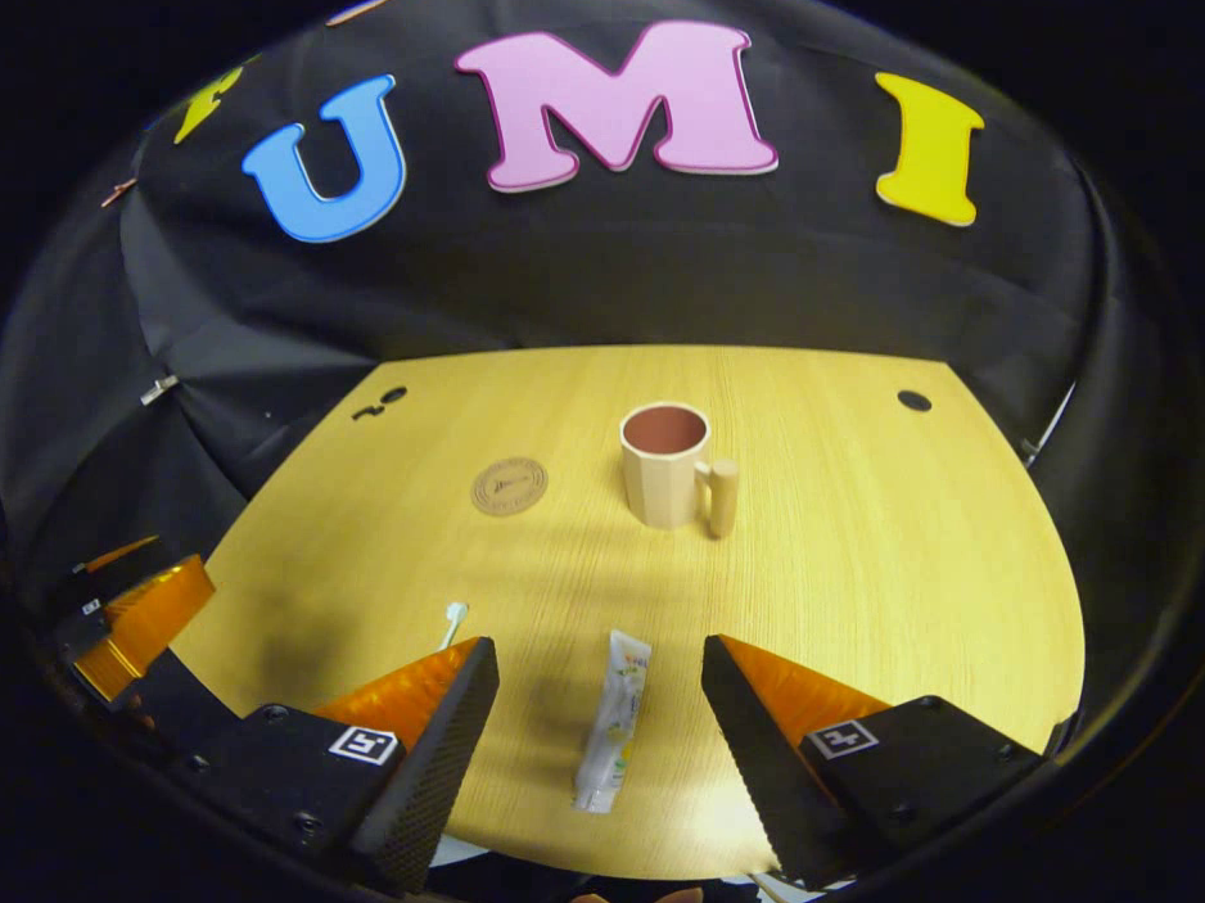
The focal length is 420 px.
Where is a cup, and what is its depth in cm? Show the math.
Position in the image: (662, 427)
Edges: (623, 470), (738, 470)
Size in the image = 738 − 623 = 115 px
Physical size ≈ 9.4 cm
Depth = focal length × physical size ÷ size in the image = 420 × 9.4 ÷ 115 = 34.3 cm
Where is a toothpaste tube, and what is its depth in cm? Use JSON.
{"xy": [627, 664], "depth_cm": 27.9}
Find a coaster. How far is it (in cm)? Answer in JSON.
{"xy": [508, 488], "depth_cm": 45.4}
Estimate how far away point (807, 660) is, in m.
0.25
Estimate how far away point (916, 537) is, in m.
0.30
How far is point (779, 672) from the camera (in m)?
0.11
